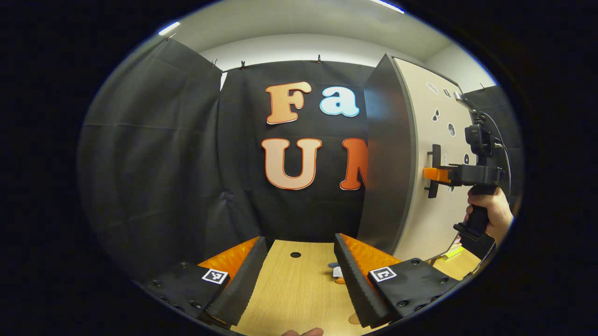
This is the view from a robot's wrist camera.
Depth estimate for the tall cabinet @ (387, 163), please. Roughly 42.8 centimeters
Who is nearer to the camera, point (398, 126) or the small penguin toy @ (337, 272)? Point (398, 126)
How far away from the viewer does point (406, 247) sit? Roughly 30.2 centimeters
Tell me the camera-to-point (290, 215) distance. Roughly 82.8 centimeters
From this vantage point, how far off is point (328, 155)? Roughly 77.9 centimeters
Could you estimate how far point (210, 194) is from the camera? Roughly 69.4 centimeters
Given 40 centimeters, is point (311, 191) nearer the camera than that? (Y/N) N
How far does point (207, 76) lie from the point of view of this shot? Roughly 63.8 centimeters
